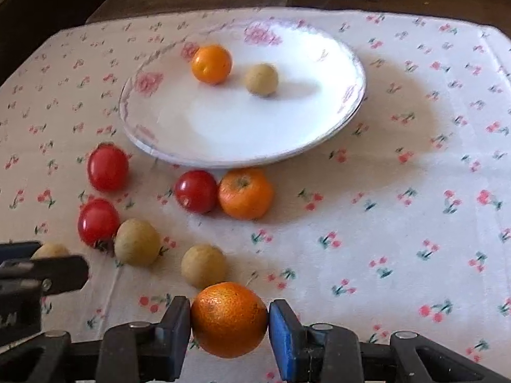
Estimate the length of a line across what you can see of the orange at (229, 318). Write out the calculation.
Actual size ≈ 2.7 cm
Opposite edges: (223, 283), (236, 356)
Size in pixels = √((236 - 223)² + (356 - 283)²) = 74 px
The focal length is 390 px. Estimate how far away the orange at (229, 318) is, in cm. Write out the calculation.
Depth = focal length × actual size / size in pixels = 390 × 2.7 / 74 = 14.2 cm
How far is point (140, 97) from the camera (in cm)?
29.6
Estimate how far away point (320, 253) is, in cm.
22.0
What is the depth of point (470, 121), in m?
0.256
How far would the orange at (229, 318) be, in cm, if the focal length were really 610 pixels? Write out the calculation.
Depth = focal length × actual size / size in pixels = 610 × 2.7 / 74 = 22.3 cm
